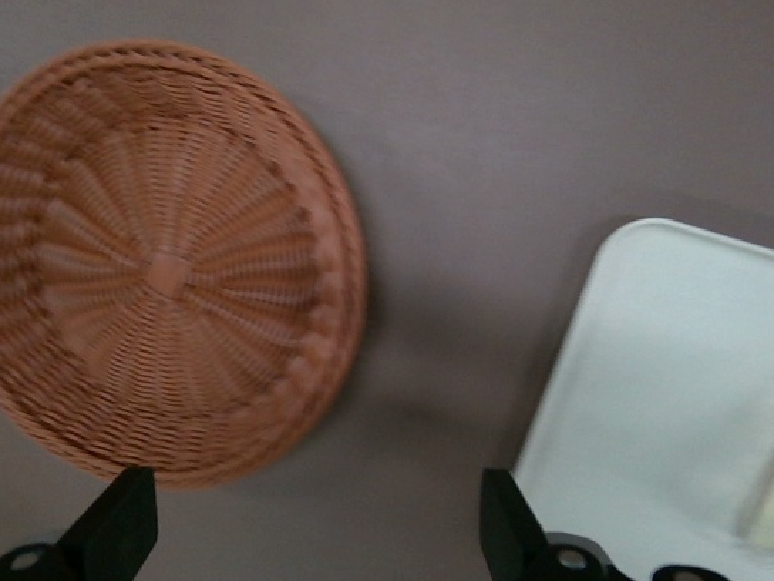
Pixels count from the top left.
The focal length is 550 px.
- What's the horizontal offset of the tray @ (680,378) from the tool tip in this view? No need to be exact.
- Around 22 cm to the right.
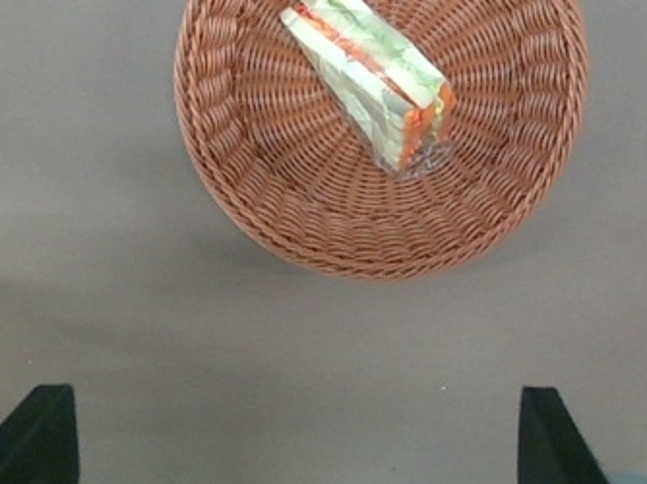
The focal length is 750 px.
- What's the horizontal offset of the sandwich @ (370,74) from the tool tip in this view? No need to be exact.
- Around 2 cm to the right.
